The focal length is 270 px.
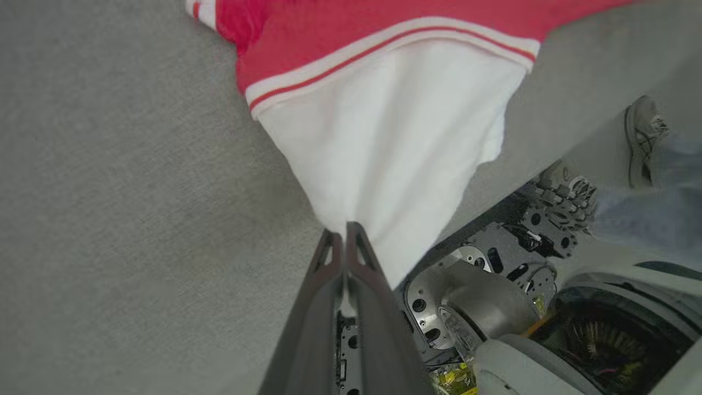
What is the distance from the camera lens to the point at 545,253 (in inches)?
23.54

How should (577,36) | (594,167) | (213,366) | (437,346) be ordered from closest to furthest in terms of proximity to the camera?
(213,366), (577,36), (437,346), (594,167)

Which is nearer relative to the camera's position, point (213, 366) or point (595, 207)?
point (213, 366)

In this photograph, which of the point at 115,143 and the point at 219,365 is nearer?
the point at 115,143

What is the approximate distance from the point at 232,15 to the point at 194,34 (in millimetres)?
29

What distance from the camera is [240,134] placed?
0.186 m

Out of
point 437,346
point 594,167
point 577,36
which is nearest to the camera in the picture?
point 577,36

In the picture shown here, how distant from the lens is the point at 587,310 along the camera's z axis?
11.88 inches

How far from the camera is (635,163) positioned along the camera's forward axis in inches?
29.85

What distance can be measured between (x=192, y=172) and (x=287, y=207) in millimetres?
68

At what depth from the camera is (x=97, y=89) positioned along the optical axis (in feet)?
0.524

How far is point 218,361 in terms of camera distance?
209 mm

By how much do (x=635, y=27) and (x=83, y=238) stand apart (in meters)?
0.589

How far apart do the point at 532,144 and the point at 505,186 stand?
5.2 centimetres

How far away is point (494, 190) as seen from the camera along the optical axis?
10.86 inches

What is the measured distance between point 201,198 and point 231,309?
3.47 inches

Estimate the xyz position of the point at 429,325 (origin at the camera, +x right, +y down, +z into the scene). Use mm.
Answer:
(155, 237, 538)

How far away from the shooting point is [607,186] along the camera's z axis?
0.739 metres

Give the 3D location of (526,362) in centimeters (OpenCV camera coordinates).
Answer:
(16.3, 14.5, 24.4)

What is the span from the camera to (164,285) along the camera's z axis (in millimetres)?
186

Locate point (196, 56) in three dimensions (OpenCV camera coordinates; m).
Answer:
(-0.103, -0.101, 0.172)

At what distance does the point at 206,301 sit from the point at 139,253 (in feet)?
0.185

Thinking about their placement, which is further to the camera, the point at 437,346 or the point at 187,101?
the point at 437,346
